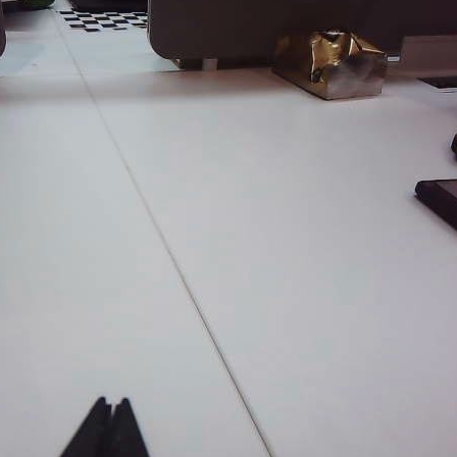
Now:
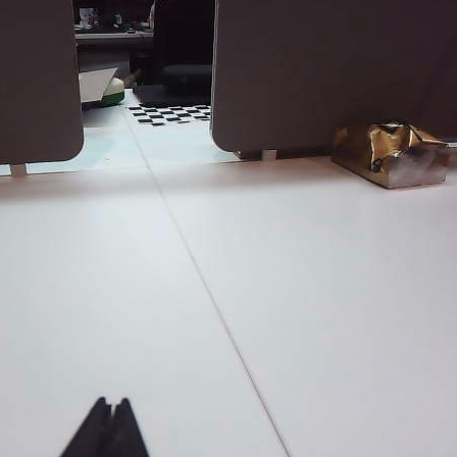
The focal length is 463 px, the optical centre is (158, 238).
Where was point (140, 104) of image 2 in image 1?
[72, 8]
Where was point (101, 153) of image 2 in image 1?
[28, 58]
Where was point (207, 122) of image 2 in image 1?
[145, 29]
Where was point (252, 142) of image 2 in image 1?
[192, 49]
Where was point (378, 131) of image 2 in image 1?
[320, 39]
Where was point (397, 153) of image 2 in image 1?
[336, 62]
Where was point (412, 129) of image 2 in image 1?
[353, 37]
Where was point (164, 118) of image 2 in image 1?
[99, 24]
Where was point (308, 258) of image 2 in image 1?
[245, 166]
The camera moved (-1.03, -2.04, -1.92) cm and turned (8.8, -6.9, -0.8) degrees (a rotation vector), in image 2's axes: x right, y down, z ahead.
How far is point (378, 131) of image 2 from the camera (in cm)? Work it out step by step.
Match in image 1: (320, 39)
Lens distortion: small
Without the rotation = (320, 39) rotated by (-8.8, 6.9, 0.8) degrees = (377, 114)
Parallax in y = 114 − 131 = -17 px
Pixels from centre = 114 − 238 = -124 px
Depth = (focal length × move down − pixels from centre × move ahead) / parallax = (463 × (-2.04) − (-124) × (-1.92)) / (-17) = (-944.52 − 238.08) / (-17) = -1182.6 / (-17) = 69.6 cm
